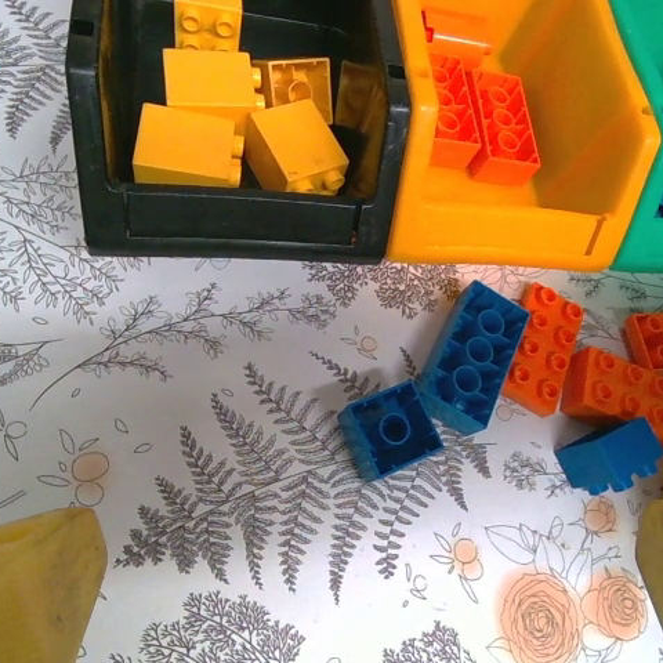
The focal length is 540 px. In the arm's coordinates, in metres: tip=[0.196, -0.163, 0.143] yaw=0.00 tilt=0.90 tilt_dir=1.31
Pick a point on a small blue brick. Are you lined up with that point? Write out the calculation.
Small blue brick: at (473, 352)
Spot straight below the gripper: (266, 548)
Error right in the picture ≈ 0.088 m
Error up in the picture ≈ 0.083 m
Picture right, in the arm's axes = (cos(yaw), sin(yaw)) = (cos(0.00), sin(0.00)) = (1.000, 0.000)
Picture up, in the arm's axes = (-sin(yaw), cos(yaw)) = (0.000, 1.000)
Move = error right × picture right + error up × picture up = 0.088 × (1.000, 0.000) + 0.083 × (0.000, 1.000) = (0.088, 0.083) m
Goal = tip + move = (0.196, -0.163) + (0.088, 0.083) = (0.284, -0.080) m
Distance to move = √(0.088² + 0.083²) = 0.121 m
Lined up (within 0.02 m)? 0.121 ≥ 0.02, so no
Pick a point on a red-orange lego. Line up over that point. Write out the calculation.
Red-orange lego: at (608, 390)
Spot straight below the gripper: (266, 548)
Error right in the picture ≈ 0.154 m
Error up in the picture ≈ 0.068 m
Picture right, in the arm's axes = (cos(yaw), sin(yaw)) = (cos(0.00), sin(0.00)) = (1.000, 0.000)
Picture up, in the arm's axes = (-sin(yaw), cos(yaw)) = (0.000, 1.000)
Move = error right × picture right + error up × picture up = 0.154 × (1.000, 0.000) + 0.068 × (0.000, 1.000) = (0.154, 0.068) m
Goal = tip + move = (0.196, -0.163) + (0.154, 0.068) = (0.350, -0.095) m
Distance to move = √(0.154² + 0.068²) = 0.168 m
Already lined up (within 0.02 m)? 0.168 ≥ 0.02, so no
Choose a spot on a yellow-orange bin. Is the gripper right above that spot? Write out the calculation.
Yellow-orange bin: at (565, 221)
Spot straight below the gripper: (266, 548)
Error right in the picture ≈ 0.126 m
Error up in the picture ≈ 0.142 m
Picture right, in the arm's axes = (cos(yaw), sin(yaw)) = (cos(0.00), sin(0.00)) = (1.000, 0.000)
Picture up, in the arm's axes = (-sin(yaw), cos(yaw)) = (0.000, 1.000)
Move = error right × picture right + error up × picture up = 0.126 × (1.000, 0.000) + 0.142 × (0.000, 1.000) = (0.126, 0.142) m
Goal = tip + move = (0.196, -0.163) + (0.126, 0.142) = (0.322, -0.021) m
Distance to move = √(0.126² + 0.142²) = 0.190 m
Lined up (within 0.02 m)? 0.190 ≥ 0.02, so no
